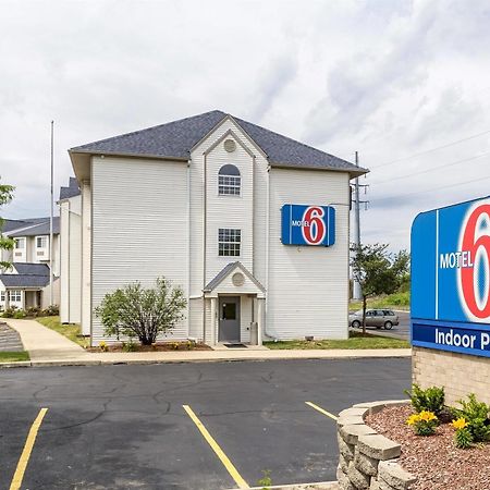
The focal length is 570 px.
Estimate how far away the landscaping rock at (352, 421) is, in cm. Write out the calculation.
Edges: (336, 422), (363, 419)
Real span ≈ 33.9 cm
Span in the image = √((363 - 336)² + (422 - 419)²) = 27 px
Depth = focal length · real span / span in the image = 570 · 33.9 / 27 = 715.7 cm
